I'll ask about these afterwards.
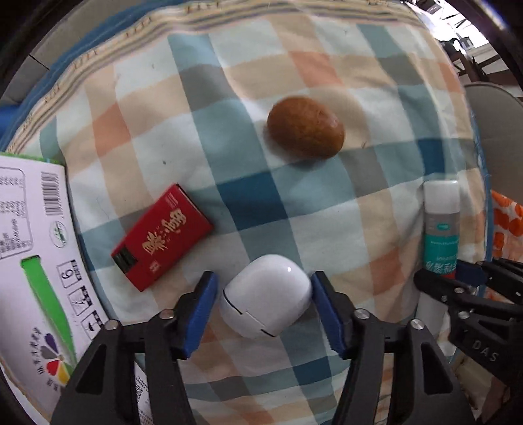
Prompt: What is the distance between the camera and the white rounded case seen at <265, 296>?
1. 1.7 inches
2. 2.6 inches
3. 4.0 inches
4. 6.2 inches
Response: 3. 4.0 inches

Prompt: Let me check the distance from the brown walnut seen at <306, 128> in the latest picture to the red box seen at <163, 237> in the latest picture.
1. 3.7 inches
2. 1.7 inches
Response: 1. 3.7 inches

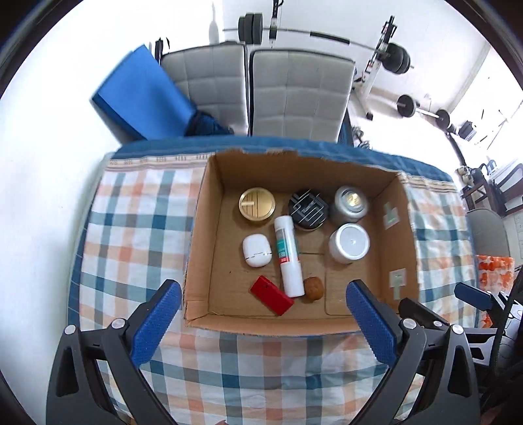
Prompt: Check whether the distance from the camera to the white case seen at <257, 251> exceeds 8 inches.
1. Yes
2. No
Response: 1. Yes

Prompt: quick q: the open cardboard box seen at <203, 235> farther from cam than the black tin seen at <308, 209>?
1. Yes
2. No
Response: 2. No

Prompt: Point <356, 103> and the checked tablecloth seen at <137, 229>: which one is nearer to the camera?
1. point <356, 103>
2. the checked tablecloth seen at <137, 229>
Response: 2. the checked tablecloth seen at <137, 229>

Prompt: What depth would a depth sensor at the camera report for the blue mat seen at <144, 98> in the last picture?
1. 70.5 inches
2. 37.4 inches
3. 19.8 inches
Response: 3. 19.8 inches

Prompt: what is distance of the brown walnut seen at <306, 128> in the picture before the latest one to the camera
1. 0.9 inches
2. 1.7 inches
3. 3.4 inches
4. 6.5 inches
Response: 3. 3.4 inches

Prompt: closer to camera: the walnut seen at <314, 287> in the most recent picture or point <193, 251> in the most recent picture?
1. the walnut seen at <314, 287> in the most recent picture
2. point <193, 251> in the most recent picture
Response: 2. point <193, 251> in the most recent picture

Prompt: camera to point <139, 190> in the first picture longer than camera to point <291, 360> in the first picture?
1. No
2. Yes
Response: 1. No

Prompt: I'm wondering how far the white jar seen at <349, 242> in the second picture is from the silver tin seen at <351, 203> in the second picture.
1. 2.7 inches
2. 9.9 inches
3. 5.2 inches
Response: 1. 2.7 inches

